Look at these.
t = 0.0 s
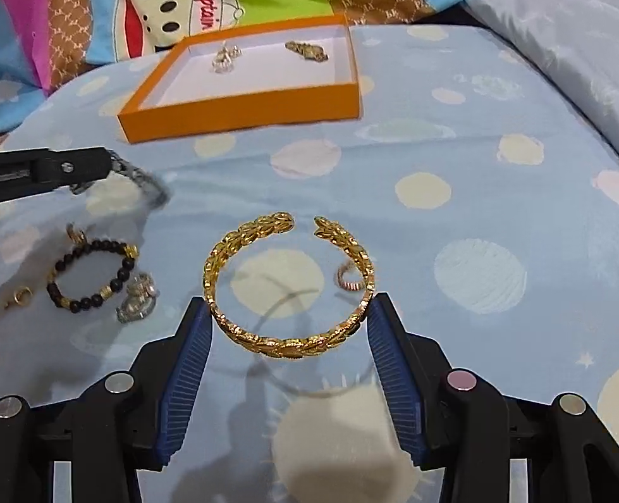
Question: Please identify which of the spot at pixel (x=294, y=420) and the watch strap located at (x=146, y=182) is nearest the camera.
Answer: The spot at pixel (x=294, y=420)

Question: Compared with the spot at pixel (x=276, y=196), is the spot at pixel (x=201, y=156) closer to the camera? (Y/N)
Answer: N

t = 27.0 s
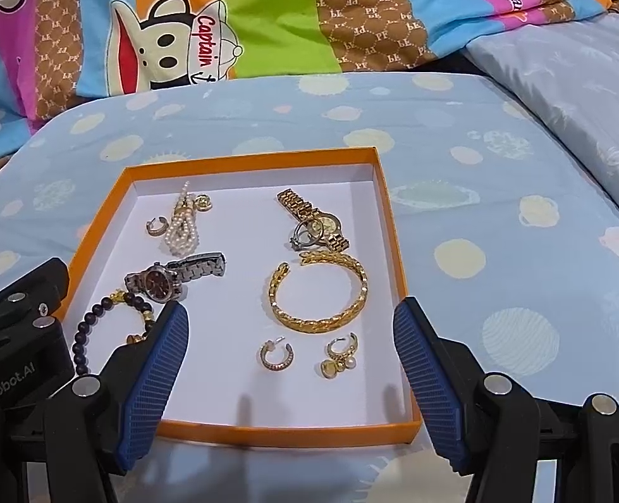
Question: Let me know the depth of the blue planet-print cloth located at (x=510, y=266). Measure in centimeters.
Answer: Approx. 23.6 cm

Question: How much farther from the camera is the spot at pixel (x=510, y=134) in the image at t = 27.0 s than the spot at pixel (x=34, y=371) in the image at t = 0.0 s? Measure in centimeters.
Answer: 16.6 cm

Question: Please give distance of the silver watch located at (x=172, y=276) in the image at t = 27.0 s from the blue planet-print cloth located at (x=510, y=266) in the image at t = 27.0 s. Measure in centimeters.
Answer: Approx. 21.8 cm

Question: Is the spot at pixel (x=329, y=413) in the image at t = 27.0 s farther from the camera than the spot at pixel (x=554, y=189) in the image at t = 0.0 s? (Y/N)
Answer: N

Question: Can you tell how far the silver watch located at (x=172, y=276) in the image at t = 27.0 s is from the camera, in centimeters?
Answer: Approx. 23.5 cm

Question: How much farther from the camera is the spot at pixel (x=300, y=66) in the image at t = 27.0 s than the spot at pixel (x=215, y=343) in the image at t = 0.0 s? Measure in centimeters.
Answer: 33.3 cm

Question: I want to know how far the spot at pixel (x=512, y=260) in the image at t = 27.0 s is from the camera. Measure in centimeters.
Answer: Approx. 24.0 cm

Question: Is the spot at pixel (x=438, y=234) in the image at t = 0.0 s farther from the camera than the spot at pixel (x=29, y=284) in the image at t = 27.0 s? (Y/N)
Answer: Y

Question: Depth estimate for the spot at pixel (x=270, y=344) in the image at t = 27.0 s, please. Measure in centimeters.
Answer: Approx. 21.3 cm

